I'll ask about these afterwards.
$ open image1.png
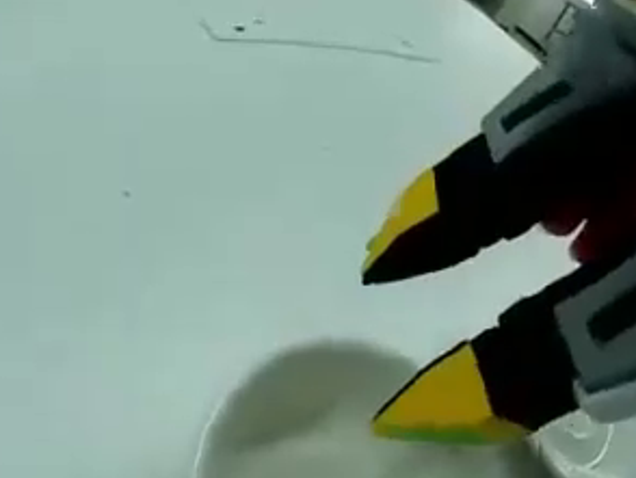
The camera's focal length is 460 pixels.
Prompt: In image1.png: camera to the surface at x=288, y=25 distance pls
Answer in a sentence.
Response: Measured from the camera, the surface at x=288, y=25 is 48.6 cm away.

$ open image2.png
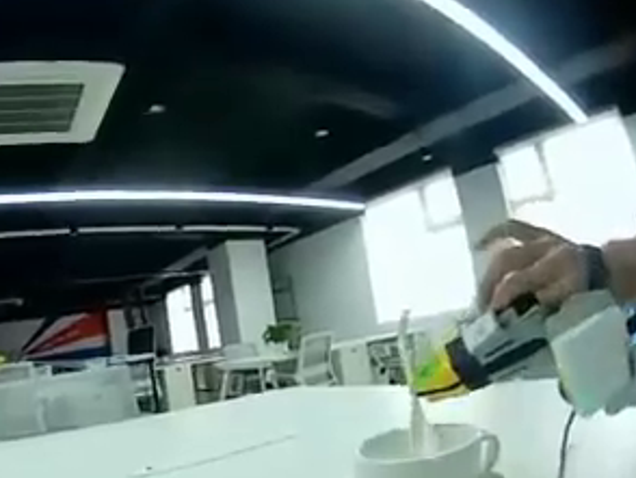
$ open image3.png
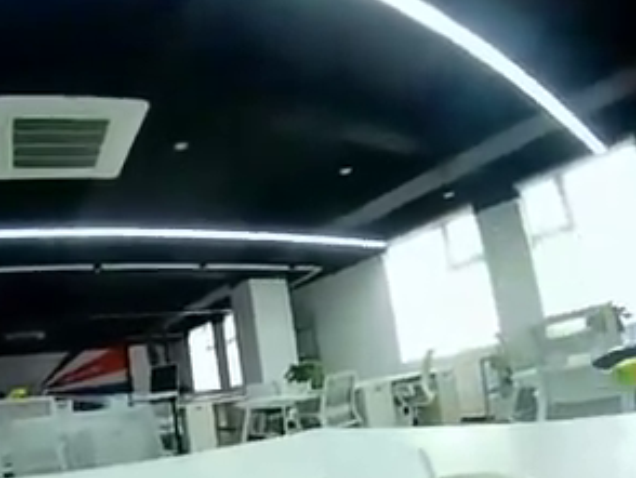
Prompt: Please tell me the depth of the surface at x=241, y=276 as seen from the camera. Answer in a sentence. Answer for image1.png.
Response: The camera depth at the surface at x=241, y=276 is 24.7 cm.

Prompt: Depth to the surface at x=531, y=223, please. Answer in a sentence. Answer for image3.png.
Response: Along the camera's viewing axis, the surface at x=531, y=223 is 505.0 cm out.

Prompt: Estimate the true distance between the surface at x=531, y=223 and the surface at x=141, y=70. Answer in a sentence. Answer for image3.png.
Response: The surface at x=531, y=223 and the surface at x=141, y=70 are 445.4 cm apart.

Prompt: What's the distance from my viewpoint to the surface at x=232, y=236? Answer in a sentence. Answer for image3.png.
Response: Looking through the camera, the surface at x=232, y=236 is about 484.2 cm away.

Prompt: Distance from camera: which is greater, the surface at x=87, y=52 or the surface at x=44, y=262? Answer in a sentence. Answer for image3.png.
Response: For the surface at x=87, y=52 versus the surface at x=44, y=262, the deeper object is the surface at x=44, y=262.

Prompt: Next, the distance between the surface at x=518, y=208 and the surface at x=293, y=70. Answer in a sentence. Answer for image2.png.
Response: A string stretched from the surface at x=518, y=208 to the surface at x=293, y=70 would measure 320.4 cm.

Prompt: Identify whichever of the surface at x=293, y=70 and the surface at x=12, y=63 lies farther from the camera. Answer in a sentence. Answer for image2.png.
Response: Checking the surface at x=293, y=70 against the surface at x=12, y=63, the farther from the camera turns out to be the surface at x=293, y=70.

